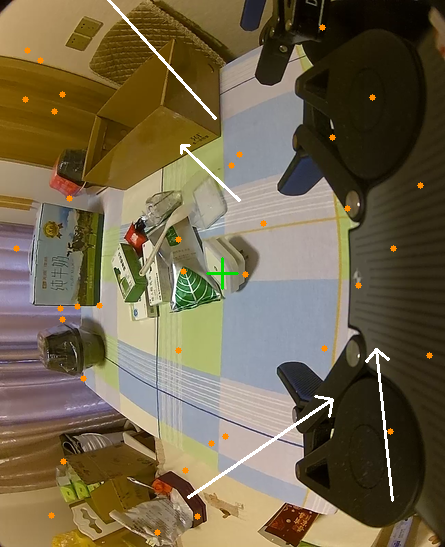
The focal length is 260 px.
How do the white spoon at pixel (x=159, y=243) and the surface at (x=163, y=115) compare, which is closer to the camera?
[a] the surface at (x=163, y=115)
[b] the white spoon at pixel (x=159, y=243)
a
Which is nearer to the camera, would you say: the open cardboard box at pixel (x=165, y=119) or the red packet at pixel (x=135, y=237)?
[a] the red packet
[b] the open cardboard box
b
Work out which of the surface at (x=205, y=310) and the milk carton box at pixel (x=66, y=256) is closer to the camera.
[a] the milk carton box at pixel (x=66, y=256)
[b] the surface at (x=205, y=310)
b
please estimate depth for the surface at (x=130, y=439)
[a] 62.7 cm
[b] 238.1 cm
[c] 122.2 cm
c
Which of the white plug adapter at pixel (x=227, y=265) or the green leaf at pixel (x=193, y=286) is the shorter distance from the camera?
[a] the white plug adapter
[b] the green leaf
a
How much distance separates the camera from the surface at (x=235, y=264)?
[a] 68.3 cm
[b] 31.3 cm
b
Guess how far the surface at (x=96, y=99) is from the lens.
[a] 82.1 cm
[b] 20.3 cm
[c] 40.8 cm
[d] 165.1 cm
a
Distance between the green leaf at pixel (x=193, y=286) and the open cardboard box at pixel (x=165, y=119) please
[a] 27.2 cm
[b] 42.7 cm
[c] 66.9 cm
a
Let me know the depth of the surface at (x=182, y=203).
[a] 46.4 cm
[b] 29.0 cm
a
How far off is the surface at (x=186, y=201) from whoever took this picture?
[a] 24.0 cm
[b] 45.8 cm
b
